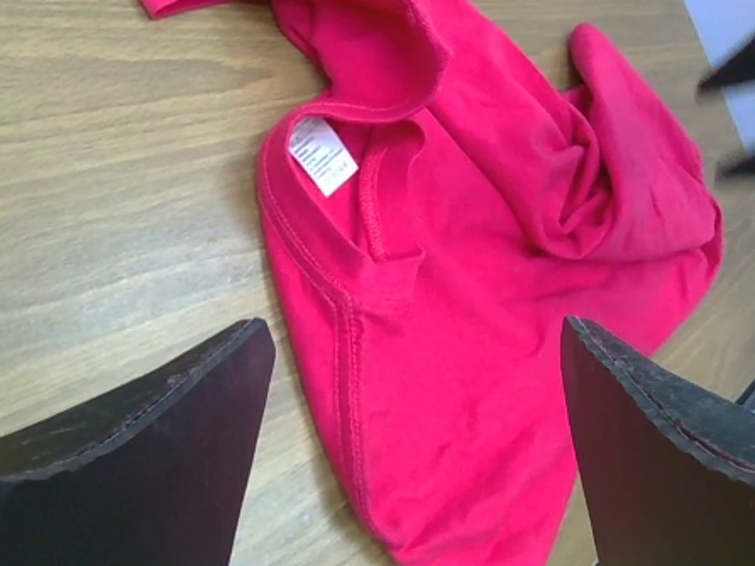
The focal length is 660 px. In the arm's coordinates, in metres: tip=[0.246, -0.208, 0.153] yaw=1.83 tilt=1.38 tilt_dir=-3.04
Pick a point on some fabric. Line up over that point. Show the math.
Fabric: at (507, 205)
Going straight down, the gripper lands at: (182, 424)
Offset right in the image ~ 0.162 m
Offset up in the image ~ 0.142 m
Image right, in the arm's axes = (cos(yaw), sin(yaw)) = (cos(1.83), sin(1.83)) = (-0.256, 0.967)
Image up, in the arm's axes = (-sin(yaw), cos(yaw)) = (-0.967, -0.256)
Move = offset right * image right + offset up * image up = 0.162 * (-0.256, 0.967) + 0.142 * (-0.967, -0.256) = (-0.179, 0.120) m
Goal = tip + move = (0.246, -0.208) + (-0.179, 0.120) = (0.067, -0.088) m
Length of the move = sqrt((-0.179)**2 + 0.120**2) = 0.216 m
Lined up before moving (within 0.02 m)? 0.216 >= 0.02, so no
